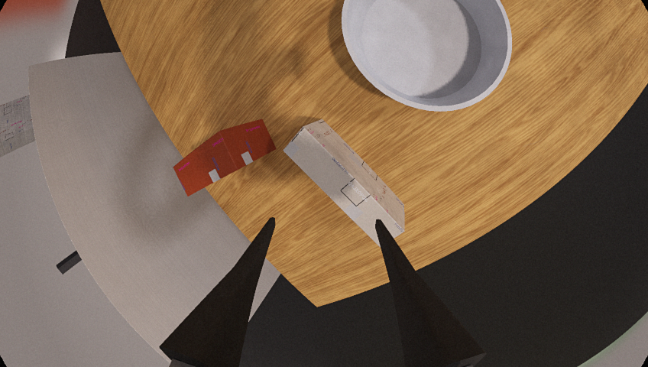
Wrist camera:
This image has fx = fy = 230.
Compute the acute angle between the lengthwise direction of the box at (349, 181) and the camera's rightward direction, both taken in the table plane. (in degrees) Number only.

42

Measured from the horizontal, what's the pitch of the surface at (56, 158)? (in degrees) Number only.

90

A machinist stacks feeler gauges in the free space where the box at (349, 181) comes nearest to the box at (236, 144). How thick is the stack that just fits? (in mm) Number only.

41

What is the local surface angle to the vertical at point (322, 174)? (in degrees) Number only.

90

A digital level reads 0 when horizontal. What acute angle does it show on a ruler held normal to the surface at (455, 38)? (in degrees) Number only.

90

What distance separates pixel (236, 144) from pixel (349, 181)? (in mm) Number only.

115

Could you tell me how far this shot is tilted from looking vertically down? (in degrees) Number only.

29

